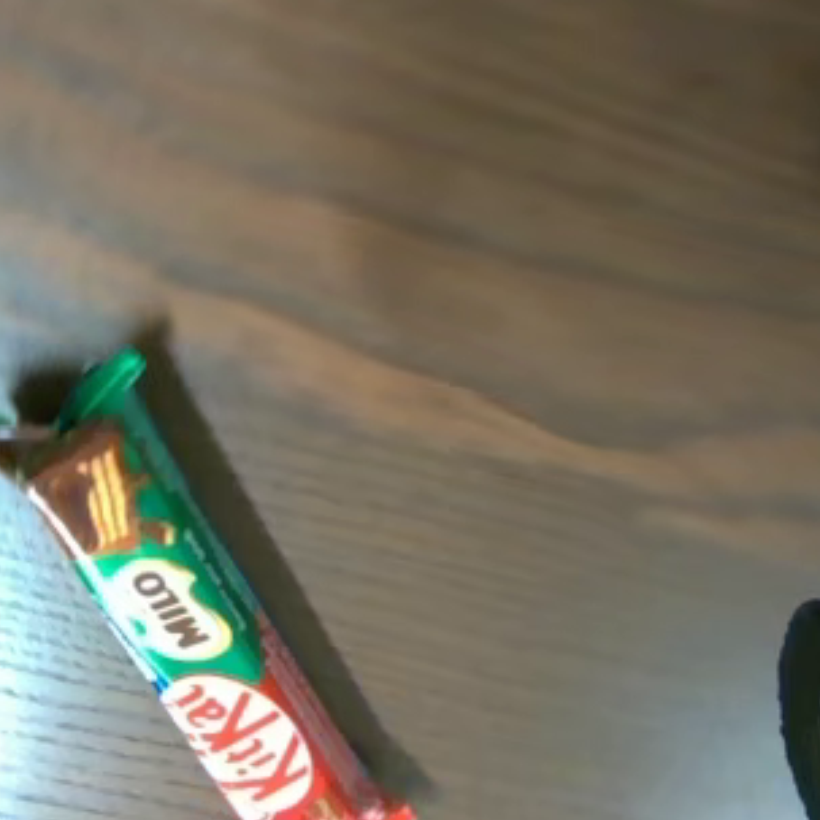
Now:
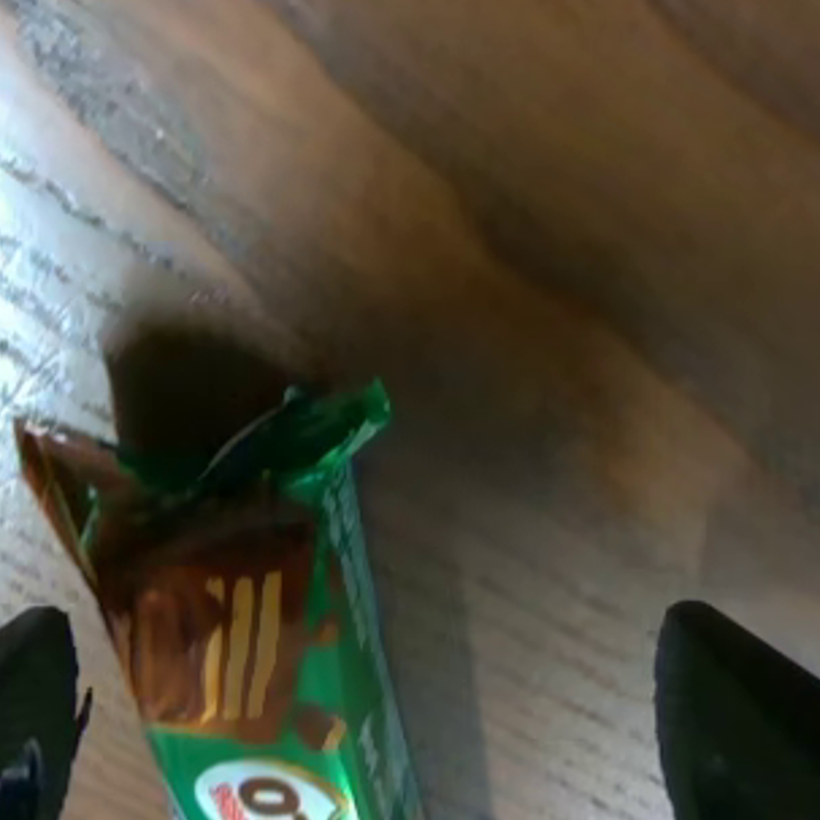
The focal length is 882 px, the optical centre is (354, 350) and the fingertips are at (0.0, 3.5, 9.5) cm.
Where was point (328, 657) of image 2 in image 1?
[149, 490]
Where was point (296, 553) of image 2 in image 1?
[117, 438]
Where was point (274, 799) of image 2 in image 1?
[152, 584]
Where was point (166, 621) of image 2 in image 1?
[65, 494]
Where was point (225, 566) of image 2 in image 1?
[84, 456]
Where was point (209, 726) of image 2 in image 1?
[105, 548]
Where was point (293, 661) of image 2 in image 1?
[132, 496]
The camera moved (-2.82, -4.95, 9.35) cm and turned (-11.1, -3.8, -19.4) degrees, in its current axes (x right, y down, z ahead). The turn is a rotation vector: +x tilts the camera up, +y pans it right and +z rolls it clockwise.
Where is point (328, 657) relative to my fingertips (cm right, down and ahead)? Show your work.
In image 1: (149, 490)
Lens distortion: small
Corrected for the turn = (149, 490) rotated by (11.1, 3.8, 19.4) degrees = (204, 256)
Parallax in y = 256 - 657 = -401 px
Pixels from centre = 256 - 350 = -94 px
Depth = (focal length · move down - pixels from centre · move ahead) / parallax = (882 · (-4.95) - (-94) · 9.35) / (-401) = (-4365.9 - (-878.9)) / (-401) = -3487 / (-401) = 8.7 cm
Right of the camera = (x - centre x) · depth / focal length = (328 - 354) · 8.7 / 882 = -0.3 cm
Down from the camera = (y - centre y) · depth / focal length = (657 - 350) · 8.7 / 882 = 3.0 cm
From the fingertips = (right, down, depth) - fingertips = (-0.3, 3.0, 8.7) - (0.0, 3.5, 9.5) = (-0.3, -0.5, -0.8) cm
Between the fingers? yes
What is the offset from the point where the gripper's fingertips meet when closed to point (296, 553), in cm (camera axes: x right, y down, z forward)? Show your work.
In image 1: (117, 438)
Lens distortion: small
Corrected for the turn = (117, 438) rotated by (11.1, 3.8, 19.4) degrees = (189, 196)
Parallax in y = 196 - 553 = -357 px
Pixels from centre = 196 - 350 = -154 px
Depth = (focal length · move down - pixels from centre · move ahead) / parallax = (882 · (-4.95) - (-154) · 9.35) / (-357) = (-4365.9 - (-1439.9)) / (-357) = -2926 / (-357) = 8.2 cm
Right of the camera = (x - centre x) · depth / focal length = (296 - 354) · 8.2 / 882 = -0.5 cm
Down from the camera = (y - centre y) · depth / focal length = (553 - 350) · 8.2 / 882 = 1.9 cm
From the fingertips = (right, down, depth) - fingertips = (-0.5, 1.9, 8.2) - (0.0, 3.5, 9.5) = (-0.5, -1.6, -1.3) cm
Between the fingers? no
